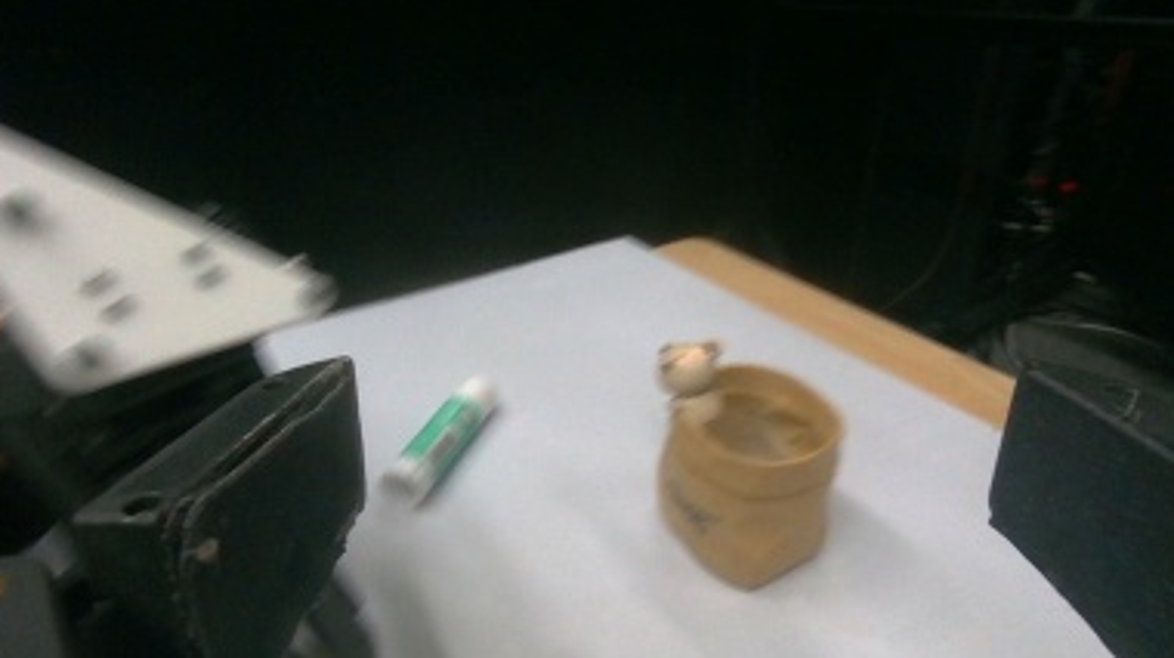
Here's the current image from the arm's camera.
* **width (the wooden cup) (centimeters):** 8
